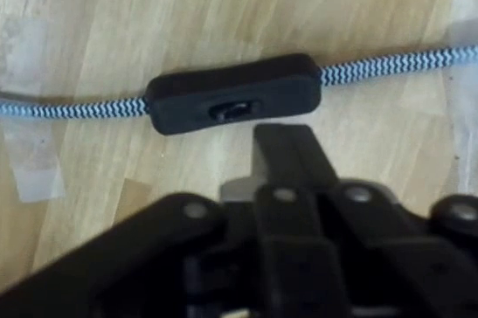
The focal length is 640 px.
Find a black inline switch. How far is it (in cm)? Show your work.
Location: (267, 88)
Edge pixels: (147, 108), (319, 80)
Apparent size = √((319 - 147)² + (108 - 80)²) = 174 px
Physical size ≈ 5.7 cm
Depth = focal length × physical size / apparent size = 640 × 5.7 / 174 = 21.0 cm
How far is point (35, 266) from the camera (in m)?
0.247
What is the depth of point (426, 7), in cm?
21.8
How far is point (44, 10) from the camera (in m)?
0.227
